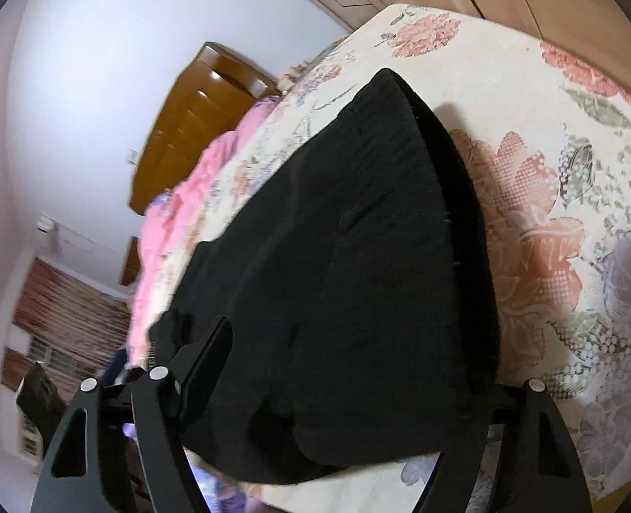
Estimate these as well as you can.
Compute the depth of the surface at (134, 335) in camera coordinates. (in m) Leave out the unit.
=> 1.19
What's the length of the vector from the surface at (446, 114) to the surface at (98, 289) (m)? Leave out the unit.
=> 5.21
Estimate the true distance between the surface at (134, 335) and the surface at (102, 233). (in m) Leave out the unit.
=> 2.28
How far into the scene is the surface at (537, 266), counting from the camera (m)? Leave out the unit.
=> 0.08
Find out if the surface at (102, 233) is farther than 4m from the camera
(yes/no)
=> no
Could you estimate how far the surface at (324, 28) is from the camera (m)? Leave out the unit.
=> 1.21
